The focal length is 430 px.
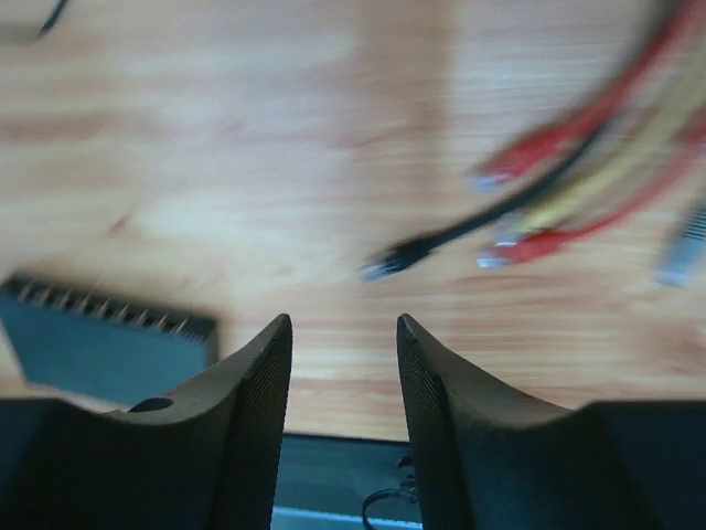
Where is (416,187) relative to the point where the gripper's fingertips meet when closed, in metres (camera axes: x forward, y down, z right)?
(0.076, -0.060, 0.037)

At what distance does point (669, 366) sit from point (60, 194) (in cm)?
39.7

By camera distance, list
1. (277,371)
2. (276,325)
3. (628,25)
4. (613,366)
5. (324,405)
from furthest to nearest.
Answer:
(324,405) > (613,366) > (628,25) > (276,325) > (277,371)

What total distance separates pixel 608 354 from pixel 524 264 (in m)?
0.093

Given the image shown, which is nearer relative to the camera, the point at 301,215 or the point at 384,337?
the point at 301,215

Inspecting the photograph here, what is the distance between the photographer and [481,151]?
21.0 centimetres

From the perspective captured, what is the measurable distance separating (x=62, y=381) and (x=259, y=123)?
0.879 feet

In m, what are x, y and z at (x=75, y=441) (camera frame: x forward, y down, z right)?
(0.035, 0.015, -0.022)

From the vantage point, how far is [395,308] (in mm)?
274

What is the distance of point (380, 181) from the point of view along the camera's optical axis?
0.227 meters

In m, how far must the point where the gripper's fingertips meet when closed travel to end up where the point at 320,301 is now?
0.131

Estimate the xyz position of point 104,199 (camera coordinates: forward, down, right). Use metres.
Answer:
(0.257, -0.039, -0.148)

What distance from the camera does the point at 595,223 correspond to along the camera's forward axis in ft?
0.732

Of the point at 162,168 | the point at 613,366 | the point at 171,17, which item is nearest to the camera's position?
the point at 171,17

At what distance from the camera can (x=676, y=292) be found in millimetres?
239

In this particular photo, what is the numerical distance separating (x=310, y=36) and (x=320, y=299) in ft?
0.501

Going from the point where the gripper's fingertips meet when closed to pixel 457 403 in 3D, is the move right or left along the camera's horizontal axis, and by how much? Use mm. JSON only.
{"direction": "right", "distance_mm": 20}

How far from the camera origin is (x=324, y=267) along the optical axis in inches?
10.36

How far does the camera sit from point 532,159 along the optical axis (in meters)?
0.207

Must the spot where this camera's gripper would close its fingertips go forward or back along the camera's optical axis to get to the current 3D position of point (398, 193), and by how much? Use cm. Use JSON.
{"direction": "forward", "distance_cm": 8.0}

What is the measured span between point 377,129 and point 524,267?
11.5 cm

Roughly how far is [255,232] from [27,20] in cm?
15.0

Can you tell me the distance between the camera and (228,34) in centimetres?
19.6

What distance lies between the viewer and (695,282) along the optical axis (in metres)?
0.234

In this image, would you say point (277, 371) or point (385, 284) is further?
point (385, 284)

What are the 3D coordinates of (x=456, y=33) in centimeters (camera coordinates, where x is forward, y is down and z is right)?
(18.3, -9.9, 4.7)
